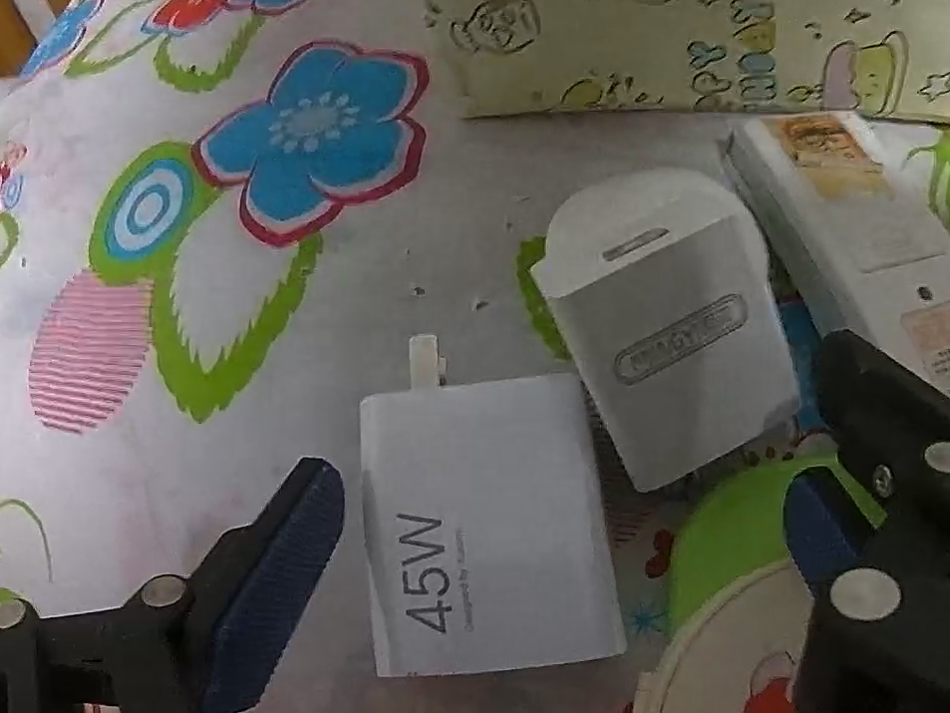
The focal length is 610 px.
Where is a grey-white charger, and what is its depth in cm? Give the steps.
Pixel: (668, 334)
Endpoints: (575, 361), (767, 268)
Size in the image = √((767 − 575)² + (361 − 268)²) = 213 px
Actual size ≈ 4.0 cm
Depth = focal length × actual size ÷ size in the image = 610 × 4.0 ÷ 213 = 11.5 cm
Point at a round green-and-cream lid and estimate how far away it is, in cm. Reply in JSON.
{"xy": [752, 698], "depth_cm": 9.4}
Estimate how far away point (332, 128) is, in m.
0.19
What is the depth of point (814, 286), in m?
0.14
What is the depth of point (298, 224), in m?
0.17
